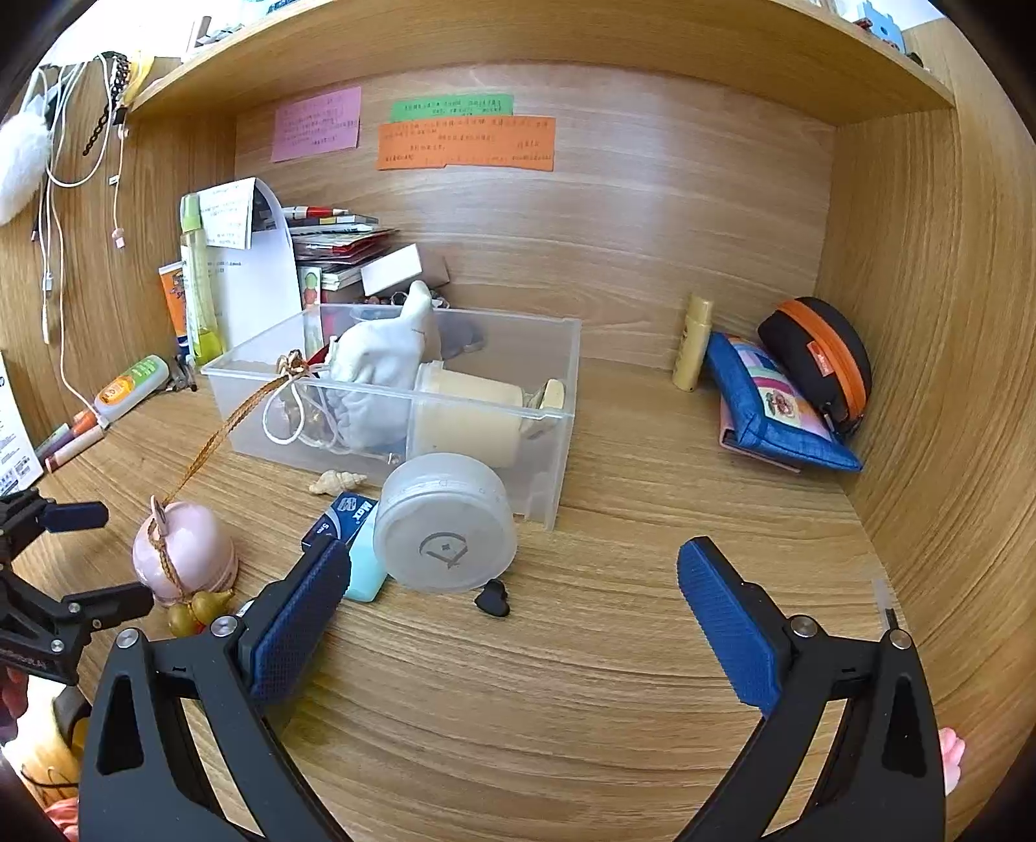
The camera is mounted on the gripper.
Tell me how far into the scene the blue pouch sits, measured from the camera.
approximately 26.2 centimetres
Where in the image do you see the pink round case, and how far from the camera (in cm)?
x=185, y=554, 14.7 centimetres
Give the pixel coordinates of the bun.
I can't spot any bun.
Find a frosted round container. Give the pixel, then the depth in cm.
x=447, y=525, 16.4 centimetres
